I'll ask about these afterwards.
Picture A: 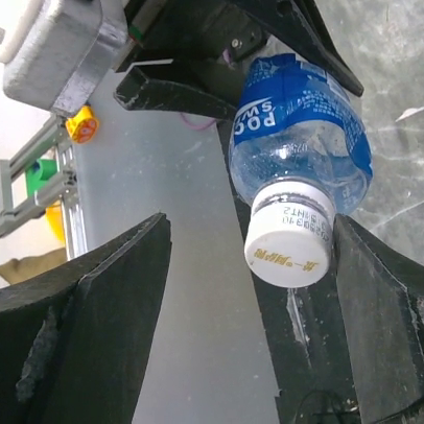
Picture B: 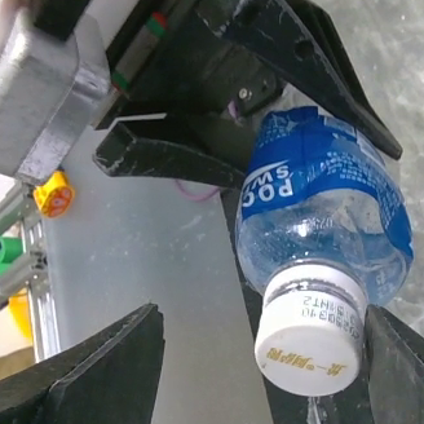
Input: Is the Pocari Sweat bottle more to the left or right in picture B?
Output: Right.
